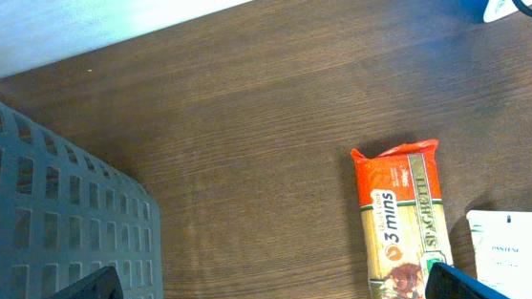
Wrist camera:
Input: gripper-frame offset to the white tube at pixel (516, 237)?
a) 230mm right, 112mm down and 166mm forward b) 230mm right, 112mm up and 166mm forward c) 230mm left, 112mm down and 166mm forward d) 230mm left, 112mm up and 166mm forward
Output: a
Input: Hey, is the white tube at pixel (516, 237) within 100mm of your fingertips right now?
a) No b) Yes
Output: a
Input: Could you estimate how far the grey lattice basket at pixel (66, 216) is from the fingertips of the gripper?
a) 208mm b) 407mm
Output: a
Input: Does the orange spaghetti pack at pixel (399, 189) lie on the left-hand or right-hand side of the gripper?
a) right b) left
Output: a
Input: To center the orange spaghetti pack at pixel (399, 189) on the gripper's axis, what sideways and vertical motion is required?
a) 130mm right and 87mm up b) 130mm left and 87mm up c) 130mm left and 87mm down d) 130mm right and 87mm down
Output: d
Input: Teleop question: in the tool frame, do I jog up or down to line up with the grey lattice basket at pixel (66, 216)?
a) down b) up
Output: a
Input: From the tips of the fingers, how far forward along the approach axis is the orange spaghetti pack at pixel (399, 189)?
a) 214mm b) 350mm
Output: a
